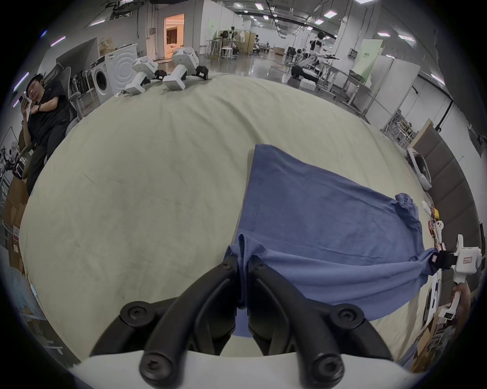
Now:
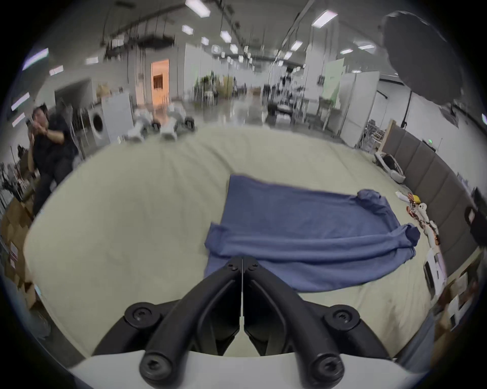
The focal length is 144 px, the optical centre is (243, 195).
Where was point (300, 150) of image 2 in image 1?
[338, 125]
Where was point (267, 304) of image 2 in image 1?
on the gripper
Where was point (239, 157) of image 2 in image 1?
[266, 120]
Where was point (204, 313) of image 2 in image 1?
on the gripper
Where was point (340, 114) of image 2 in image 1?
[369, 94]
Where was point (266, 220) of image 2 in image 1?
[304, 227]
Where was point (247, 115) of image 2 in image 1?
[267, 75]
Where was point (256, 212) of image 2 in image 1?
[292, 213]
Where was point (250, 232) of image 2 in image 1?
[281, 249]
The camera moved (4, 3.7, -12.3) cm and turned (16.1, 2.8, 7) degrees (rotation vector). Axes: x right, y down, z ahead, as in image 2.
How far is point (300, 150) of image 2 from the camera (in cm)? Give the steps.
Same point in image 1: (338, 125)
Lens distortion: too large to triangulate
Estimated depth ~ 63.7 cm
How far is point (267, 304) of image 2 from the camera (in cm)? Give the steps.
Same point in image 1: it moves with the camera, so can't triangulate
Estimated depth ~ 6.1 cm
